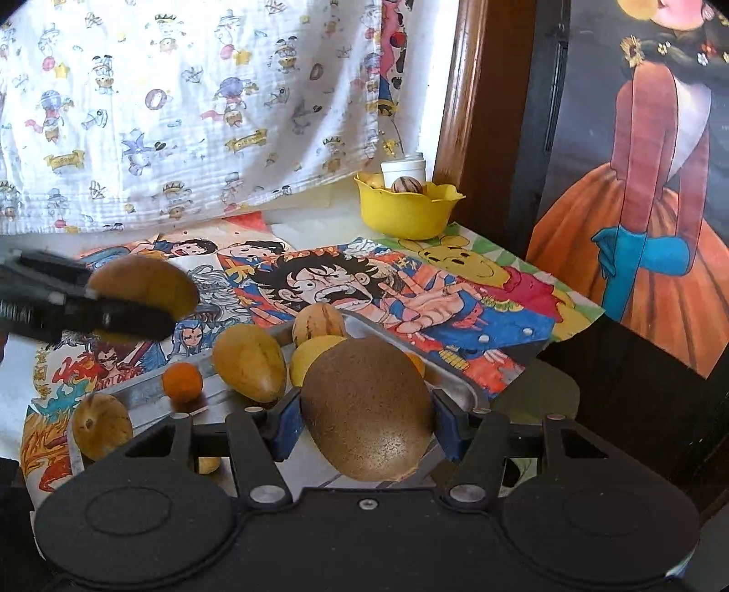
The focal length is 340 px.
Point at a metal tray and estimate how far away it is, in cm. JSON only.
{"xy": [142, 397], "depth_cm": 22.5}
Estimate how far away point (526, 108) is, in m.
0.68
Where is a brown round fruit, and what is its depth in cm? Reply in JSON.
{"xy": [403, 183], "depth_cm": 52.9}
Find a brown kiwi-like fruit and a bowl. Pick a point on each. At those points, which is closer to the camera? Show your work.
Brown kiwi-like fruit: pixel (365, 399), depth ≈ 11.6 cm
Bowl: pixel (413, 216), depth ≈ 56.7 cm
Depths: 11.6 < 56.7
Answer: brown kiwi-like fruit
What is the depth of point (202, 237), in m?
0.52
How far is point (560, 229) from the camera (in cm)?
72.0
